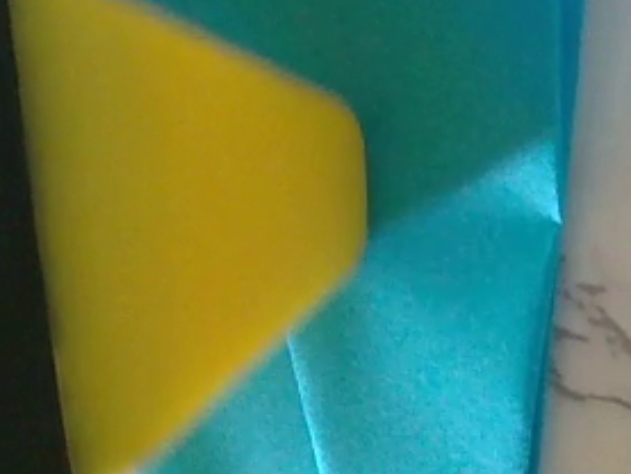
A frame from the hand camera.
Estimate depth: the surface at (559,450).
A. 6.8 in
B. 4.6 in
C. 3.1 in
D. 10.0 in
C
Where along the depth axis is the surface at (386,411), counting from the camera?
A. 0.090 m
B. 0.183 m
A
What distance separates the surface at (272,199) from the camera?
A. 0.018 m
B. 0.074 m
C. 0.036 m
B
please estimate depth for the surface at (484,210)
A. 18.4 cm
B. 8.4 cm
B
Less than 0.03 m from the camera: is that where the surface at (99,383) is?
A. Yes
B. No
B
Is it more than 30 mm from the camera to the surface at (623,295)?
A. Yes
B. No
A
